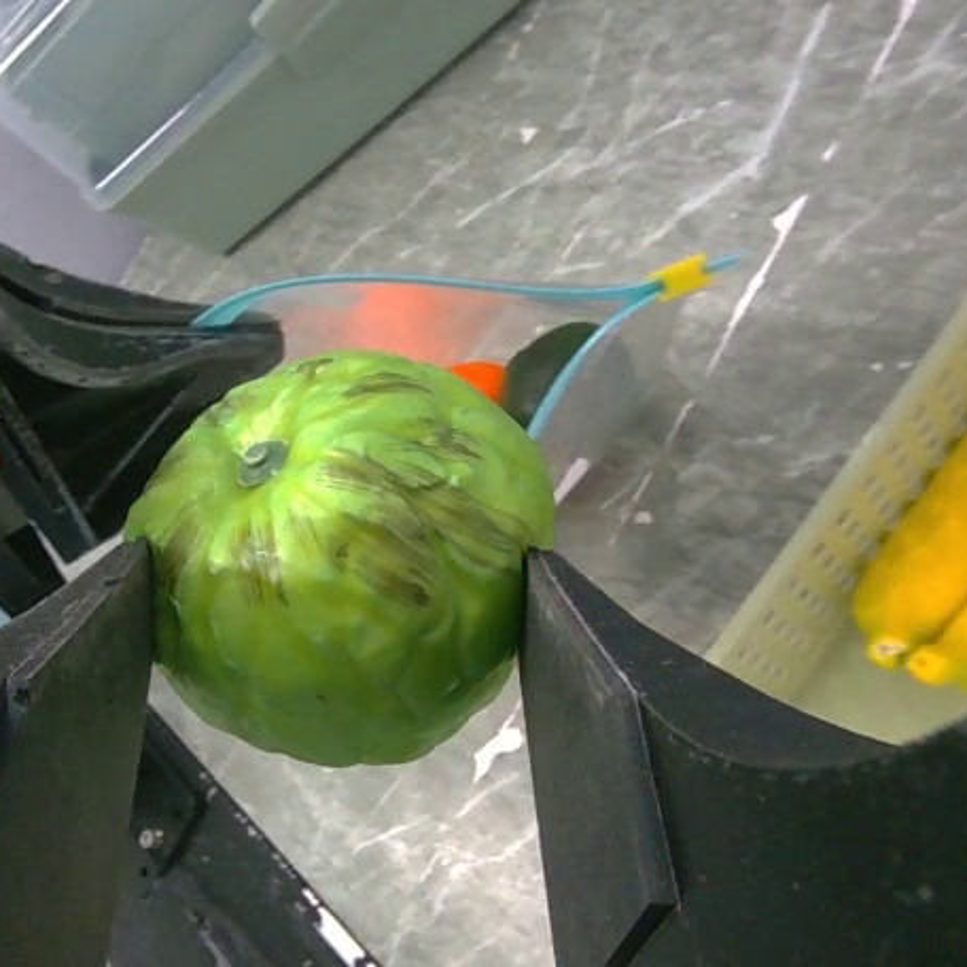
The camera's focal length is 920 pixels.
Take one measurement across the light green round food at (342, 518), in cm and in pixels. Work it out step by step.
Physical span ~ 6.5 cm
Opposite edges: (270, 751), (394, 354)
Apparent span = sqrt((394 - 270)**2 + (751 - 354)**2) = 416 px
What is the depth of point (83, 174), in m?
0.605
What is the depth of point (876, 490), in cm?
33.4
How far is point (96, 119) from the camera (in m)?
0.579
